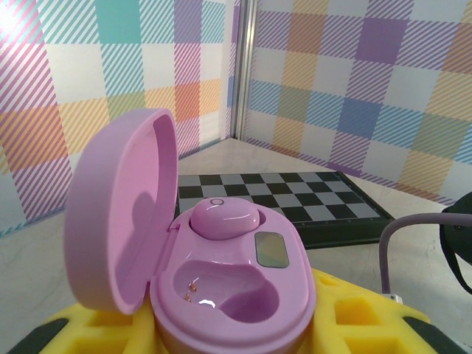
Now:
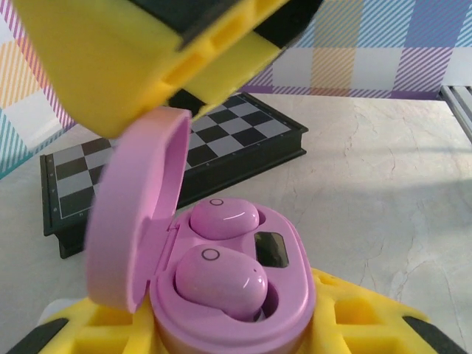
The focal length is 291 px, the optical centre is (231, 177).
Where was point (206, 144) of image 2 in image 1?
[302, 206]
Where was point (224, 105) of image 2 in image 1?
[320, 177]
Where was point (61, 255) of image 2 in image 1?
hidden
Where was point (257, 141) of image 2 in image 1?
[348, 217]
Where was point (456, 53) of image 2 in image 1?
out of view
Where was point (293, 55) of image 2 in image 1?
[386, 150]
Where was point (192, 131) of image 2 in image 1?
[290, 191]
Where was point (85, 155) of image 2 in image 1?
[201, 184]
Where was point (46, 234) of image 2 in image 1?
hidden
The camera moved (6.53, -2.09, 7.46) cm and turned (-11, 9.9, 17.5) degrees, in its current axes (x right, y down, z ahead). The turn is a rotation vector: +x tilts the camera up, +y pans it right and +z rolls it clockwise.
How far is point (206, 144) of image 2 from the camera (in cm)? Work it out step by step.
In image 1: (302, 206)
Lens distortion: small
Without the rotation = (302, 206) rotated by (11, -9.9, -17.5) degrees = (248, 136)
Parallax in x = 248 − 206 = 42 px
Pixels from centre = 248 − 231 = 17 px
Depth = (focal length × move right − pixels from centre × move ahead) ÷ parallax = (291 × 6.53 − 17 × 7.46) ÷ 42 = (1900.23 − 126.82) ÷ 42 = 1773.41 ÷ 42 = 42.2 cm
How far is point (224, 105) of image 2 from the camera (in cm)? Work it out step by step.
In image 1: (320, 177)
Lens distortion: small
Without the rotation = (320, 177) rotated by (11, -9.9, -17.5) degrees = (257, 103)
Parallax in x = 257 − 224 = 33 px
Pixels from centre = 257 − 231 = 26 px
Depth = (focal length × move right − pixels from centre × move ahead) ÷ parallax = (291 × 6.53 − 26 × 7.46) ÷ 33 = (1900.23 − 193.96) ÷ 33 = 1706.27 ÷ 33 = 51.7 cm
